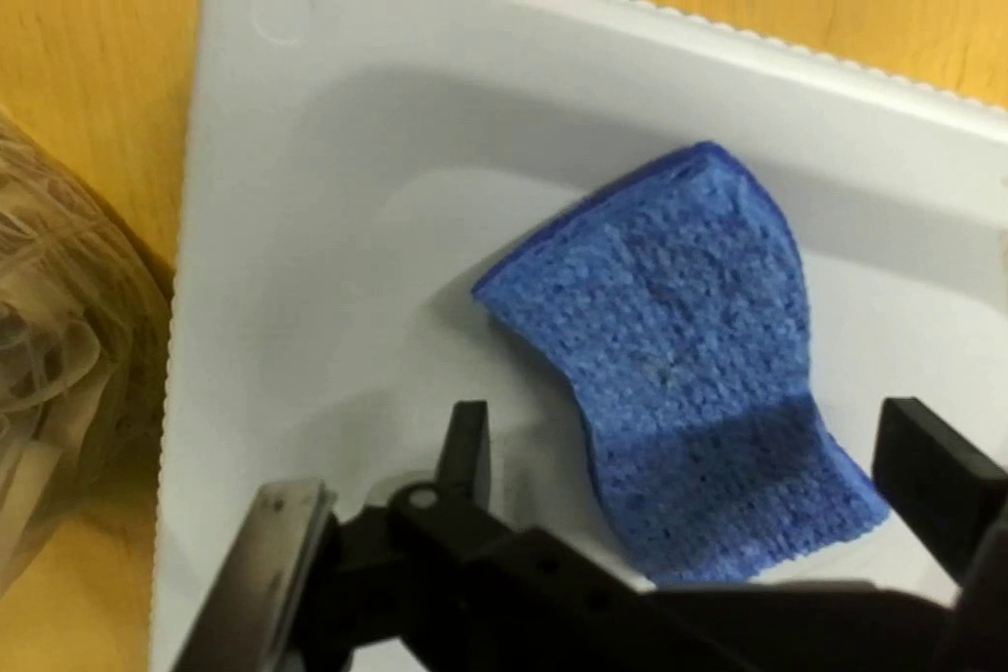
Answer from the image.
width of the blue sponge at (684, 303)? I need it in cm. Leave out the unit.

6.2

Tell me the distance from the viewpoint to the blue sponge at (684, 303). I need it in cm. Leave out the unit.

16.5

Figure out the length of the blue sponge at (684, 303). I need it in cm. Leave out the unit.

10.8

